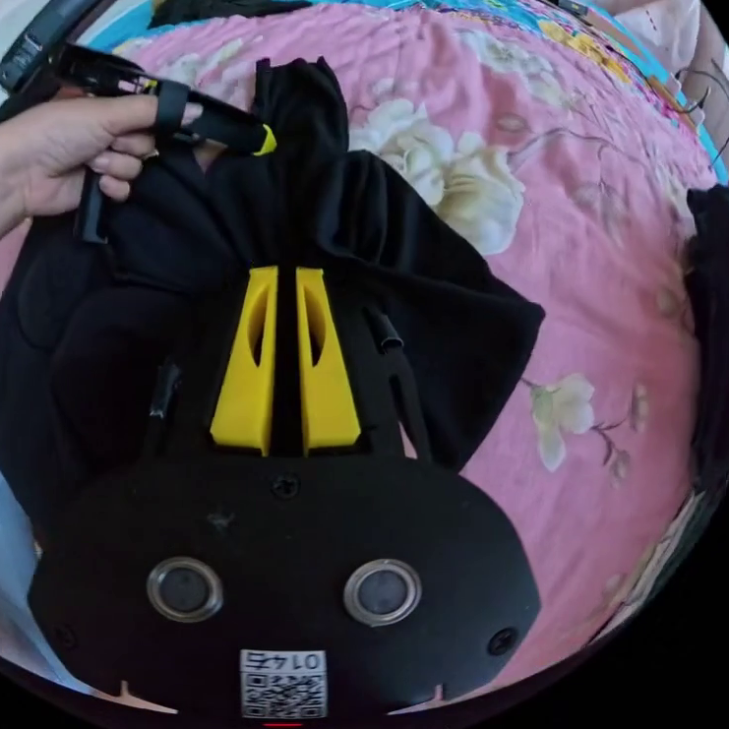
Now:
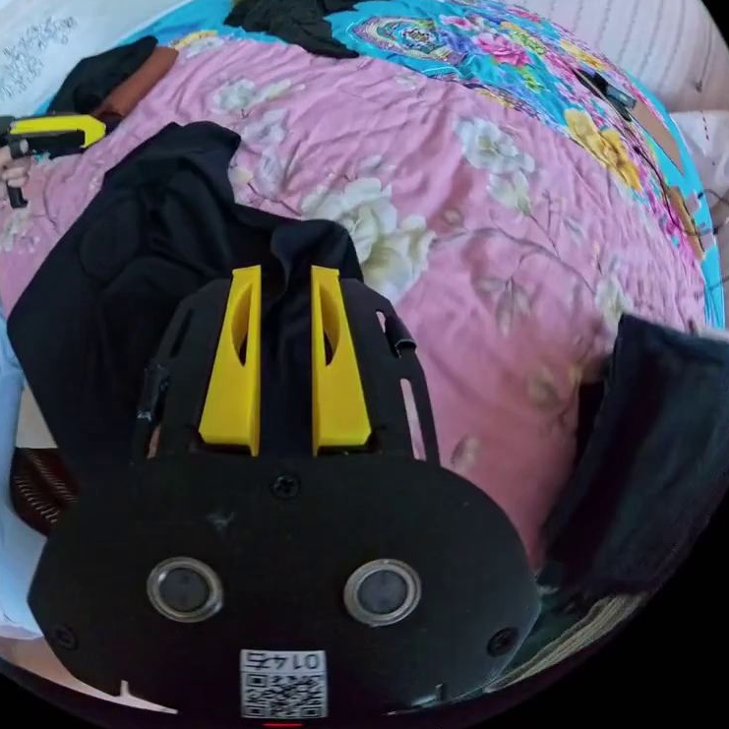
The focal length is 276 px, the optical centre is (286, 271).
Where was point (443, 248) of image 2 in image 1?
[522, 162]
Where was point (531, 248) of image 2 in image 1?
[599, 143]
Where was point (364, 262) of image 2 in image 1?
[439, 203]
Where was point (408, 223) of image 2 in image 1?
[465, 144]
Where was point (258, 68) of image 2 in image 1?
[199, 43]
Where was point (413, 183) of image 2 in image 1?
[448, 97]
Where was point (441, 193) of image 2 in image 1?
[483, 103]
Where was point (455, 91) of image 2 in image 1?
[432, 15]
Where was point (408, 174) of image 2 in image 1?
[438, 88]
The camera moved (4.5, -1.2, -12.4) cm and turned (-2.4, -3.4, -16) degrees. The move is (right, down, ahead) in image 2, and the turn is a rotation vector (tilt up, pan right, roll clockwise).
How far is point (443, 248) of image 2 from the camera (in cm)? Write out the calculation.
Same point in image 1: (522, 162)
Lens distortion: too large to triangulate
Depth by eye ~ 26.9 cm
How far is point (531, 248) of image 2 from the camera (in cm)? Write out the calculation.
Same point in image 1: (599, 143)
Lens distortion: too large to triangulate
Depth by eye ~ 23.9 cm
